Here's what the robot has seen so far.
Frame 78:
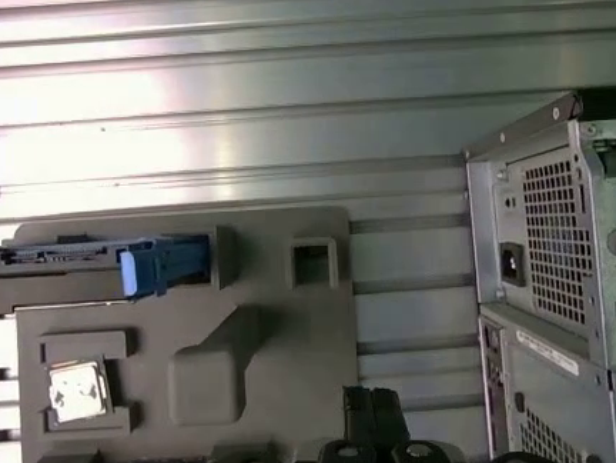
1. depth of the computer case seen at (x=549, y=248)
approximately 27.8 cm
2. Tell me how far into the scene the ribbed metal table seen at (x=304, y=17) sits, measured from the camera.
approximately 37.3 cm
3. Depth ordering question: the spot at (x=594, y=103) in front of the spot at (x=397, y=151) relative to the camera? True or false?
true
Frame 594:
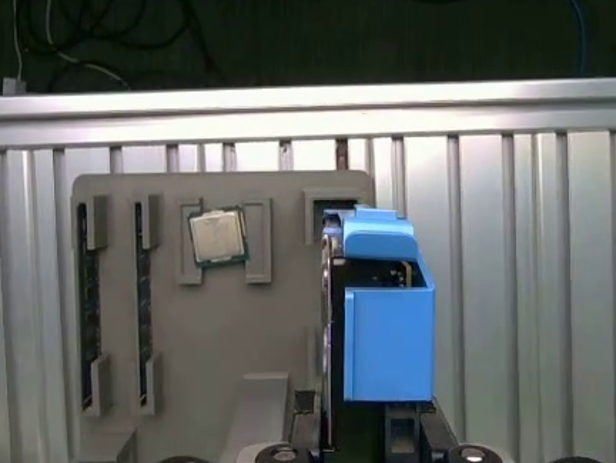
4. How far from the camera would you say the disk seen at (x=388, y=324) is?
approximately 12.3 cm
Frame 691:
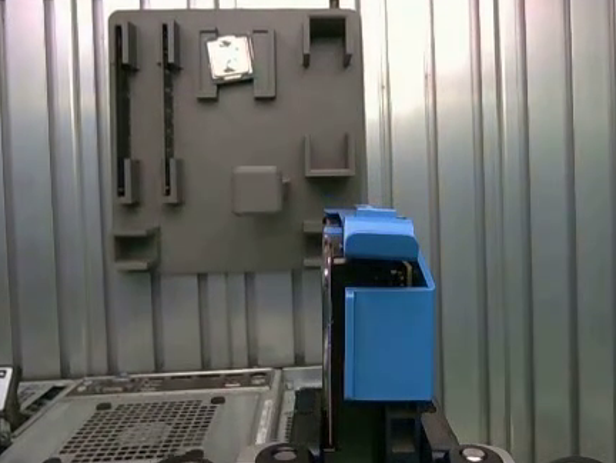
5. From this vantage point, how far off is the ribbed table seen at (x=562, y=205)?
approximately 47.9 cm
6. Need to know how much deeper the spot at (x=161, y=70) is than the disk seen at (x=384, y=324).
approximately 33.4 cm
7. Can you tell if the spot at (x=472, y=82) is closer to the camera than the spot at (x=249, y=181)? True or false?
false
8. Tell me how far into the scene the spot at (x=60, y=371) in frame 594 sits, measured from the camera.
approximately 41.4 cm
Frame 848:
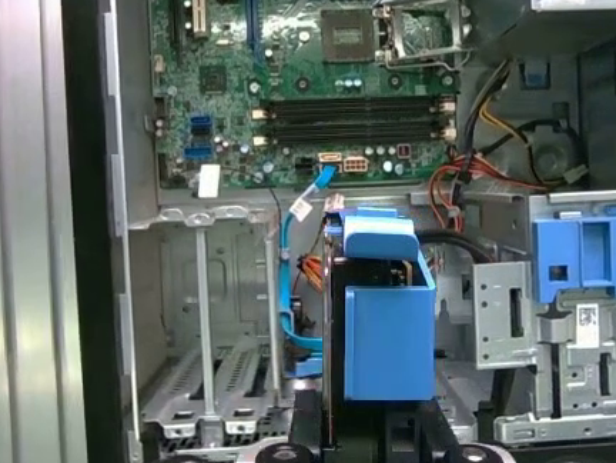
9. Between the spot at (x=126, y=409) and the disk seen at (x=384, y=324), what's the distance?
approximately 23.5 cm
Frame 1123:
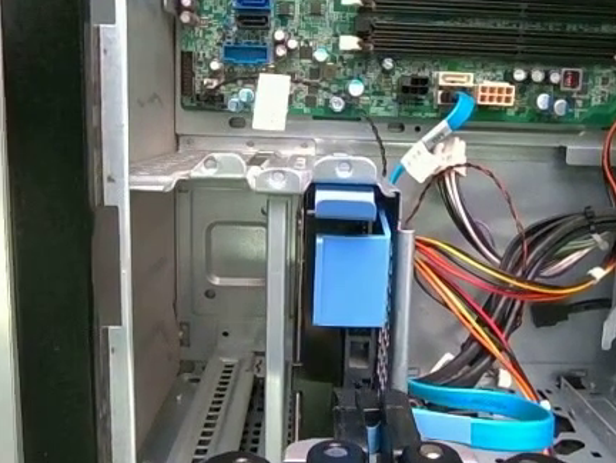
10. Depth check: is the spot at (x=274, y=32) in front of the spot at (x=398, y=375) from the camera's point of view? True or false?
false
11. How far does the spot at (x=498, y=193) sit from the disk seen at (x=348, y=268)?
approximately 18.2 cm
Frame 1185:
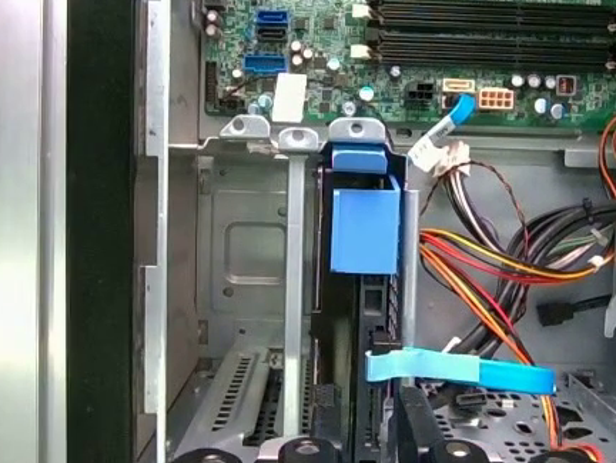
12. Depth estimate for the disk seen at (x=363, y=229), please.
approximately 17.8 cm
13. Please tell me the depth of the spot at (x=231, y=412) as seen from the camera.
approximately 25.2 cm
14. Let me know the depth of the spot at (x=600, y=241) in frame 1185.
approximately 30.8 cm
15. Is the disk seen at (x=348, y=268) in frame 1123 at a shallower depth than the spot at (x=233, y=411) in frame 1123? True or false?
true
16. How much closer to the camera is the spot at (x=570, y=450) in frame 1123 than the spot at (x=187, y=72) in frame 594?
95.1 cm
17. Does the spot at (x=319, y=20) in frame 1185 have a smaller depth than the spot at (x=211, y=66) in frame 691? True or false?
true
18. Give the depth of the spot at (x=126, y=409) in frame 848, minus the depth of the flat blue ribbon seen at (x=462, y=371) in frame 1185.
14.5 cm
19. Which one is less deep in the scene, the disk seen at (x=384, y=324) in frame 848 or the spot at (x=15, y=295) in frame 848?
the disk seen at (x=384, y=324) in frame 848
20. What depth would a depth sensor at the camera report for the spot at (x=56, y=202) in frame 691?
approximately 48.3 cm
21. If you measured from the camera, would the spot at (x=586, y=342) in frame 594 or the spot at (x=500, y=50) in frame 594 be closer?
the spot at (x=586, y=342) in frame 594
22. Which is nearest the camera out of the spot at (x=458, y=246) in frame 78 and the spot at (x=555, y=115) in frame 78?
the spot at (x=555, y=115) in frame 78
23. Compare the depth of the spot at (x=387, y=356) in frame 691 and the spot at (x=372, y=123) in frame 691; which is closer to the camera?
the spot at (x=387, y=356) in frame 691
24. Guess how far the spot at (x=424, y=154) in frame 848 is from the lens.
approximately 45.3 cm
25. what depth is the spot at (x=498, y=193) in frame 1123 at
approximately 31.2 cm
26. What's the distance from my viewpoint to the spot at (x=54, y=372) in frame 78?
approximately 36.3 cm
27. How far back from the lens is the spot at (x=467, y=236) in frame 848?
approximately 38.7 cm
